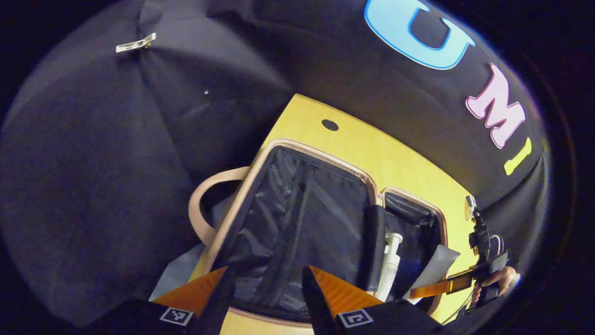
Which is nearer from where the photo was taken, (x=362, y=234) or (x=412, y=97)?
(x=362, y=234)

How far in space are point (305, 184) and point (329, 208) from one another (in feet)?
0.215

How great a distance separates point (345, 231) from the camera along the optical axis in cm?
29.2

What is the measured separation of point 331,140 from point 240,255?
416mm

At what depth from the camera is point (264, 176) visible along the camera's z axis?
0.305 meters

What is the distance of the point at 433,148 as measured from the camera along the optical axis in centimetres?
56.9

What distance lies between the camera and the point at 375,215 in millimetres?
312

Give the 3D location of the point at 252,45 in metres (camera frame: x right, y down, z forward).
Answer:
(-0.104, -0.376, 0.392)

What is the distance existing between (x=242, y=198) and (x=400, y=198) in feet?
1.115

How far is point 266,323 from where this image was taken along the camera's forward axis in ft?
0.478

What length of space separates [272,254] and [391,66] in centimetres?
54.2

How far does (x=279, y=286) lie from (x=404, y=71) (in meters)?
0.590

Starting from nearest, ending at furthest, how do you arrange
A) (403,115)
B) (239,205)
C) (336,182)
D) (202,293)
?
(202,293), (239,205), (336,182), (403,115)

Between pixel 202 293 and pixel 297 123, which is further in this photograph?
pixel 297 123

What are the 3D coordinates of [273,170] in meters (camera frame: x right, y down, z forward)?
(-0.041, 0.007, 0.326)

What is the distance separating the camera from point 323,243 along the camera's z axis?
10.46 inches

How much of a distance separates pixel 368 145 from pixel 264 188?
407mm

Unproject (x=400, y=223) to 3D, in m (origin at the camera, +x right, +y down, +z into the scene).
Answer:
(0.245, 0.139, 0.376)

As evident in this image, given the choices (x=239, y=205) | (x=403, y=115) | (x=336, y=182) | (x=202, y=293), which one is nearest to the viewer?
(x=202, y=293)

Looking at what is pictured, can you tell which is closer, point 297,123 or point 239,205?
point 239,205

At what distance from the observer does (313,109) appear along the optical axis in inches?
23.11

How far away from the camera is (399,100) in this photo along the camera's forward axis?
46.4 centimetres

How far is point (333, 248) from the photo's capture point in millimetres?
264
